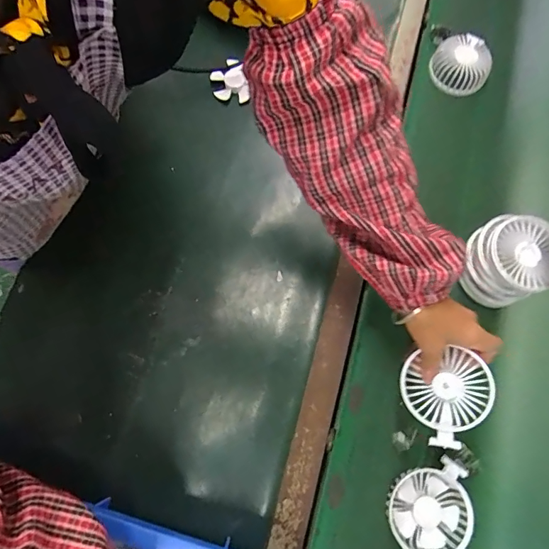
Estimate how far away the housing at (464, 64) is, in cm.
64.9
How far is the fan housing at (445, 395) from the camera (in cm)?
43.7
